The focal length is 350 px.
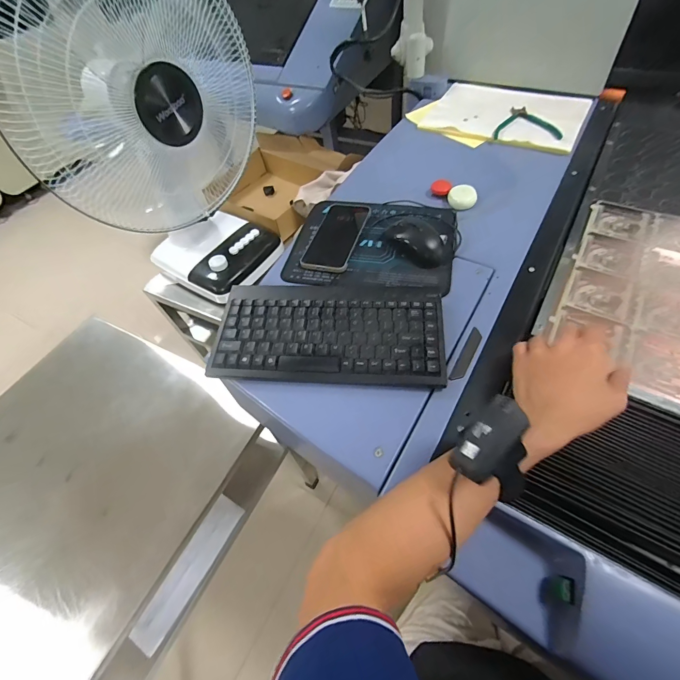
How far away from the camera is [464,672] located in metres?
0.398

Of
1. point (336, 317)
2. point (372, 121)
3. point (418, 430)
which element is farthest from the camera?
point (372, 121)

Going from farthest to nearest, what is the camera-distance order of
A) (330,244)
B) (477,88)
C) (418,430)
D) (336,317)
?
1. (477,88)
2. (330,244)
3. (336,317)
4. (418,430)

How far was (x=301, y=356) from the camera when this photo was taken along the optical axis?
438 mm

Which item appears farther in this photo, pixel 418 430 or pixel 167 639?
pixel 167 639

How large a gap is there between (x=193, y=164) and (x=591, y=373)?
863 mm

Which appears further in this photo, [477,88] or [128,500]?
[477,88]

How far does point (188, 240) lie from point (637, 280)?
970 millimetres

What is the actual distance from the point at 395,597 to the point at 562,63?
1.034m

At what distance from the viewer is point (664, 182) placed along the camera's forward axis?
58.6 cm

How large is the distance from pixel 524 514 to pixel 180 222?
932mm

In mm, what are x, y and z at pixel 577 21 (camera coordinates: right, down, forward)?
(478, -641, 702)

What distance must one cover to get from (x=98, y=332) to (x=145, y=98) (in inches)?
21.99

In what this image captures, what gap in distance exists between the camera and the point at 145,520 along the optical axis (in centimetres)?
62.2

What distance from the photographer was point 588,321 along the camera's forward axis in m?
0.447

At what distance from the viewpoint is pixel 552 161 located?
2.163 ft

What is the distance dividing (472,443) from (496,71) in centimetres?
93.7

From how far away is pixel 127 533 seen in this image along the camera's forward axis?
60.6 cm

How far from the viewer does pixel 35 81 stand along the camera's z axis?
1.839 ft

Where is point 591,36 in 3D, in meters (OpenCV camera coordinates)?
(0.506, -0.611, 0.701)

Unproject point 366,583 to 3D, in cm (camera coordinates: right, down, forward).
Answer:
(2.0, 18.5, 26.4)

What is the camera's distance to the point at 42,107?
0.588 metres

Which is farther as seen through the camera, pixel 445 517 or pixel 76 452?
pixel 76 452
